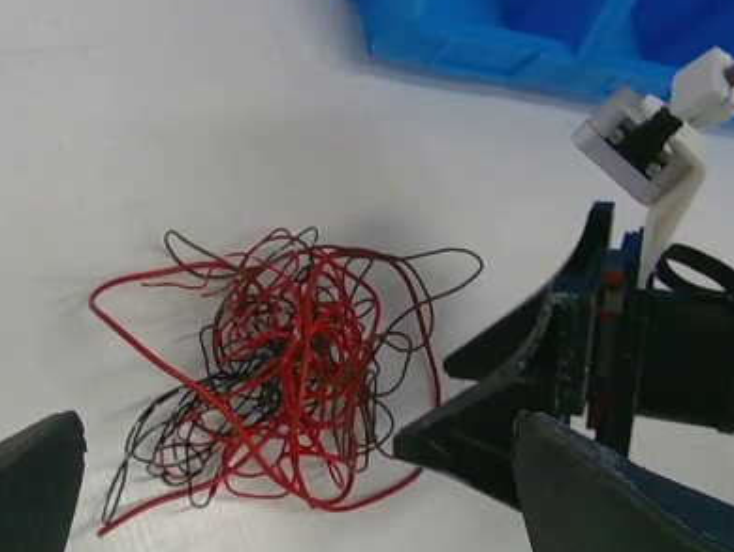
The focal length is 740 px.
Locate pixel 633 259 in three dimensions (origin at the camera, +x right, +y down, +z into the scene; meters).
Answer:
(0.103, -0.006, 0.298)

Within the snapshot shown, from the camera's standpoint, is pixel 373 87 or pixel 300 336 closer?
pixel 300 336

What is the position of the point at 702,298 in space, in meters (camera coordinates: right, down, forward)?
(0.128, 0.009, 0.293)

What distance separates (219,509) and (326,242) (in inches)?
6.59

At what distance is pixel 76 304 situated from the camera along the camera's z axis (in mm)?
352

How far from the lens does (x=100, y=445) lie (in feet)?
1.102

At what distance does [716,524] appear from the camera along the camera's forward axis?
0.291 ft

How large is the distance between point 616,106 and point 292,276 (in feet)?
0.618

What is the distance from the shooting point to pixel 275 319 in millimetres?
385

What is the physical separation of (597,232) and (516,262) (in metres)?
0.149

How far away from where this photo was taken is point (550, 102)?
0.583 meters

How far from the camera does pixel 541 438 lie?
0.435ft

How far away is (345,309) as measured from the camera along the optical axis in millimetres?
398

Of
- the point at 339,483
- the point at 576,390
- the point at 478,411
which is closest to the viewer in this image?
the point at 576,390

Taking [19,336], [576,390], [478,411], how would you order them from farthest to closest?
[19,336]
[478,411]
[576,390]

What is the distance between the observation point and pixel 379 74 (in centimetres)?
50.4

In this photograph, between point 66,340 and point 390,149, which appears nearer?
point 66,340

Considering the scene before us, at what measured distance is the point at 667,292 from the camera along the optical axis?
0.973 ft

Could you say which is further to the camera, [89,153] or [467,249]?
[467,249]

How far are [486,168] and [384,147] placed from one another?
0.082 meters

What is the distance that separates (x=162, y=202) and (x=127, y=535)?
0.570 ft

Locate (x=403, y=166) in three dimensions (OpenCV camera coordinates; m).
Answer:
(0.023, -0.070, 0.490)

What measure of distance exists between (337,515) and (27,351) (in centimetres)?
17.9
